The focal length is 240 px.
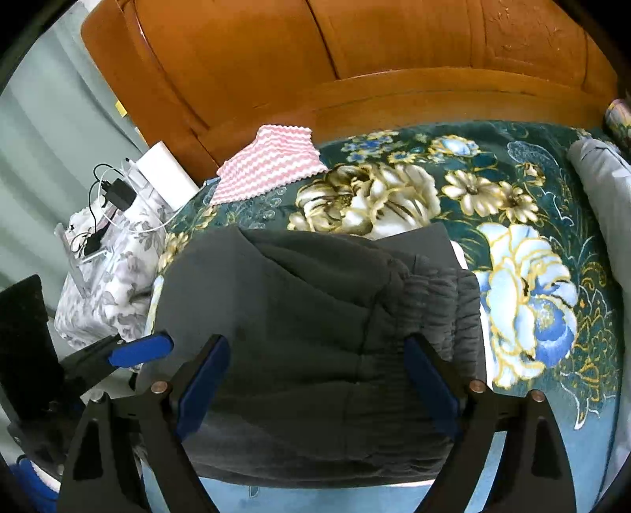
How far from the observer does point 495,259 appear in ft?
0.731

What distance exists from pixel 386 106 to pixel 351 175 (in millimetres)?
164

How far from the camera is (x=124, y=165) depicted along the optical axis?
37.9cm

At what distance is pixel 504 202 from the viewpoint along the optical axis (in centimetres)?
24.5

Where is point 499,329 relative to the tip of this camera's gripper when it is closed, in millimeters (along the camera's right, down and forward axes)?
(192, 24, 63)

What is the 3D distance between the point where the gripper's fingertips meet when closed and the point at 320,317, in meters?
0.012

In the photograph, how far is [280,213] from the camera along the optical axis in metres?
0.369

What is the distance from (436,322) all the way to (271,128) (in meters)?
0.428

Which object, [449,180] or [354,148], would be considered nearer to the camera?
[449,180]

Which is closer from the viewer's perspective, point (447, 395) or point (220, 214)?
point (447, 395)

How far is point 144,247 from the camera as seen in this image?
0.410 meters

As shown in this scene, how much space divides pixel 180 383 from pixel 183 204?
51.3 centimetres

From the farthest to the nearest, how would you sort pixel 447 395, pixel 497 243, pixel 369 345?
pixel 497 243
pixel 369 345
pixel 447 395

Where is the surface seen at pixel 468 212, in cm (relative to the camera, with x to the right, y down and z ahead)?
(20.1, -7.6, 26.1)

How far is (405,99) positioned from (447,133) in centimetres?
9.7

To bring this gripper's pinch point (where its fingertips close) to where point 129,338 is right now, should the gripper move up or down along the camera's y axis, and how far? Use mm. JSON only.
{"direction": "down", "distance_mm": 90}

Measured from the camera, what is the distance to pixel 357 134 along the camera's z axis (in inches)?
16.07

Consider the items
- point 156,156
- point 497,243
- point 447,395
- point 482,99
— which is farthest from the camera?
point 156,156

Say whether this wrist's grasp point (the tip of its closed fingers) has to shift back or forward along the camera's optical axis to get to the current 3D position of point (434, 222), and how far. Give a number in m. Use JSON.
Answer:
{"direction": "forward", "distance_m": 0.145}

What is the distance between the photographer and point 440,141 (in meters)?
0.332

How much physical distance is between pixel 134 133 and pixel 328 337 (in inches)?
29.91

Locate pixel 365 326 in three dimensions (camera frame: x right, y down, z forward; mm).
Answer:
(27, 29, 125)

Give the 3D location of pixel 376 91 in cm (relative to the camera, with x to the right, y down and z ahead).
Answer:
(10.9, -31.5, 32.8)

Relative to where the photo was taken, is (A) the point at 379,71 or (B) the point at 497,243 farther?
(A) the point at 379,71

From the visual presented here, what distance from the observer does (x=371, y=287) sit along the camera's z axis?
0.131m

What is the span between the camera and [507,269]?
212mm

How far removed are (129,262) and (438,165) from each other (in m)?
0.575
